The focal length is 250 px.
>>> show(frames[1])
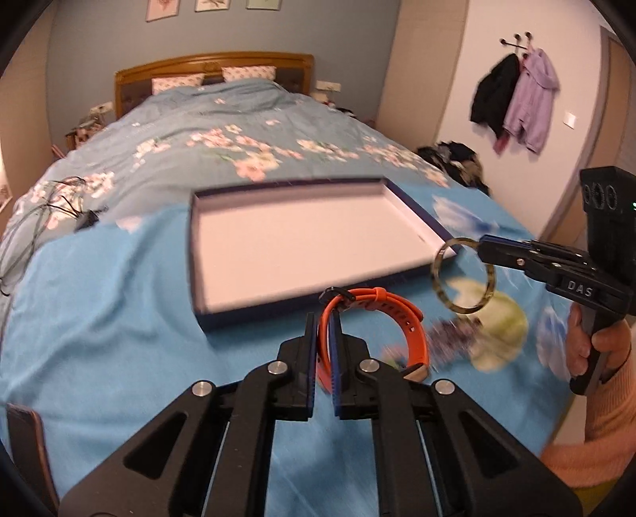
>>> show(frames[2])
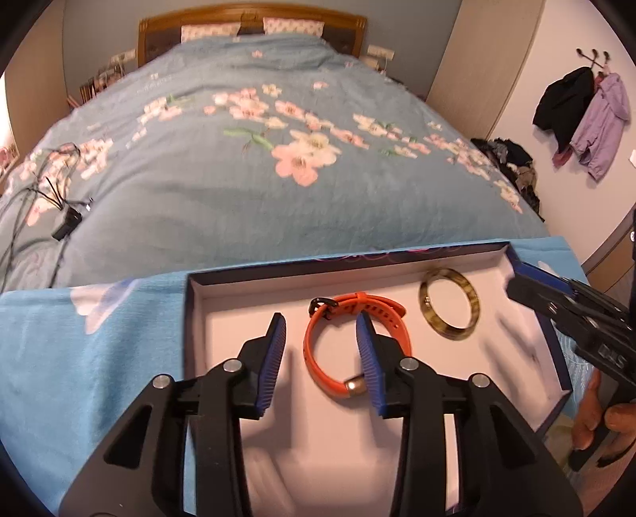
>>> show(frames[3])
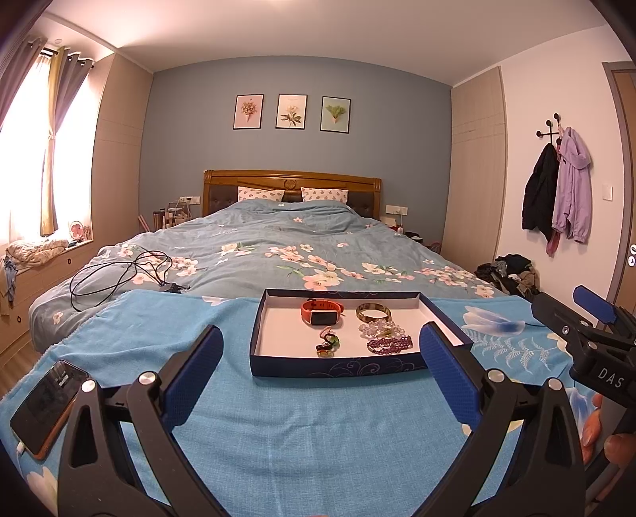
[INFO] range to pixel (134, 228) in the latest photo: 2.20 m
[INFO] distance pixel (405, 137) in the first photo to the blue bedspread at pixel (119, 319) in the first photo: 2.48 m
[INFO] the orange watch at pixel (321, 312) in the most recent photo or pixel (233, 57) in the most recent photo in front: The orange watch at pixel (321, 312) in the most recent photo
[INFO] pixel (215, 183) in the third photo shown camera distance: 2.21 m
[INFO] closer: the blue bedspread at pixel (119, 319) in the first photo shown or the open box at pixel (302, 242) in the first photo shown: The blue bedspread
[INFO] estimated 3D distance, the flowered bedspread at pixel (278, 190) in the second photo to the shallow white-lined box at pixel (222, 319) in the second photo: 0.20 m
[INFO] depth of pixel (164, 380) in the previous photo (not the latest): 0.06 m
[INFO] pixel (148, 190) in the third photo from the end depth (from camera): 0.40 m
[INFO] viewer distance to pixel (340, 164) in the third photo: 2.34 m
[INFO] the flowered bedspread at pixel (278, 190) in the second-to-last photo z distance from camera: 0.30 m
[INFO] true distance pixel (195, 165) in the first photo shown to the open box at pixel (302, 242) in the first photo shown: 0.38 m
